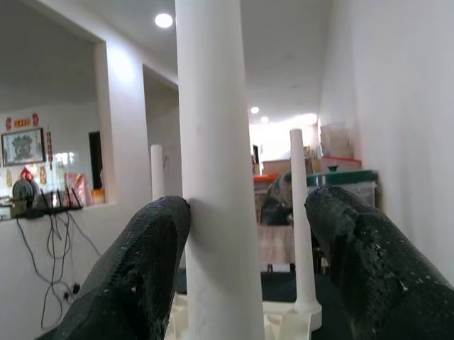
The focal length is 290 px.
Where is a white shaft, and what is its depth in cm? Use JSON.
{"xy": [224, 290], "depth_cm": 9.6}
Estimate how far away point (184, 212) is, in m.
0.091
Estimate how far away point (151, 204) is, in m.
0.086
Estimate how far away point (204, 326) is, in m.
0.097
